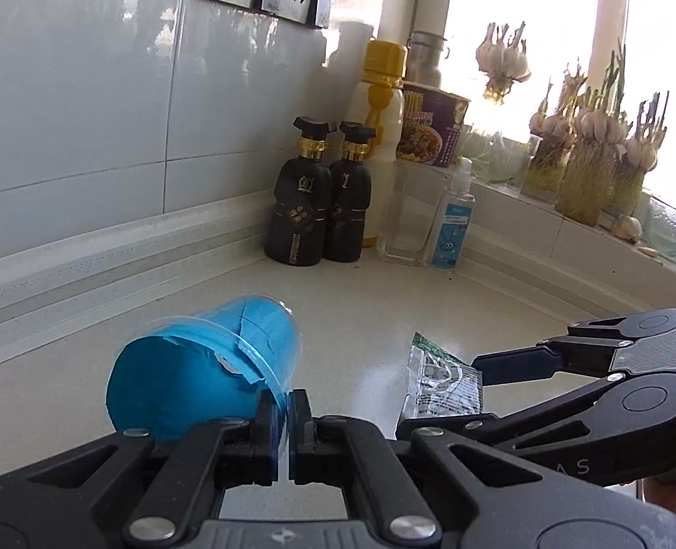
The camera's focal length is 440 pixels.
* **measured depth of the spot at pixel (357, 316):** 38.7 cm.
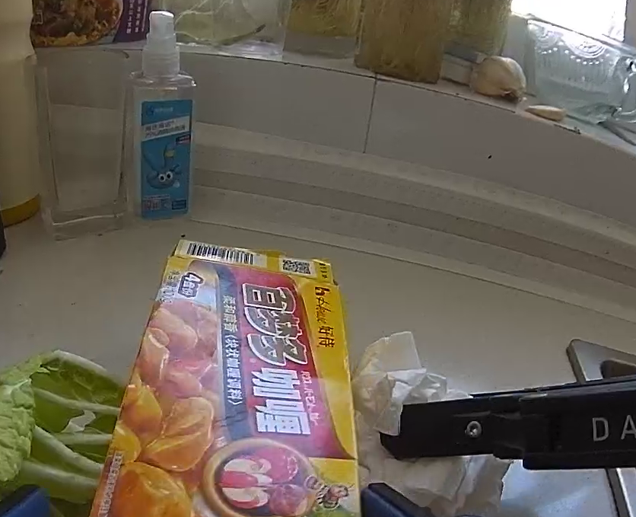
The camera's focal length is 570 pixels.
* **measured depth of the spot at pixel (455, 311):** 32.6 cm.
